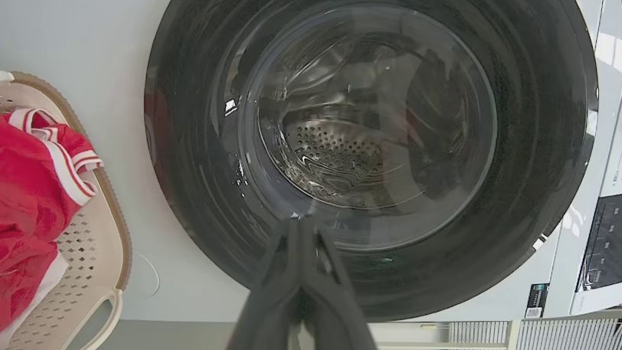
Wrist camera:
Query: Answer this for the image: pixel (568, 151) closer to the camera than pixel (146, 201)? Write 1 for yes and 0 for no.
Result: 1
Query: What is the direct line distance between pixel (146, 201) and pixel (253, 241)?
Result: Approximately 14 cm.
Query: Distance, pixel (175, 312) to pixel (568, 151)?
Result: Approximately 53 cm.
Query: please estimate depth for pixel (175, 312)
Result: Approximately 54 cm.
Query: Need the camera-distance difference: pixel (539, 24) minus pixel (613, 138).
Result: Approximately -5 cm.
